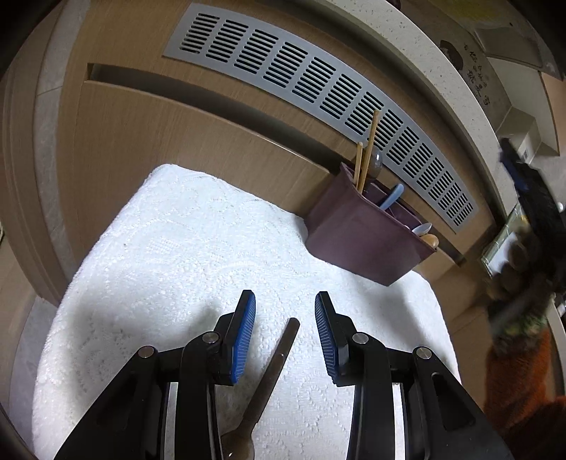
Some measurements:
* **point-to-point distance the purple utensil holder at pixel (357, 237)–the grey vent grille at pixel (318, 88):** 7.3 inches
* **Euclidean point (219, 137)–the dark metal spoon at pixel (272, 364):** 10.0 inches
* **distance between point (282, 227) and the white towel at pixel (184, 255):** 5.5 inches
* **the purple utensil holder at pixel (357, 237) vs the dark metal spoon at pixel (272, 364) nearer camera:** The dark metal spoon
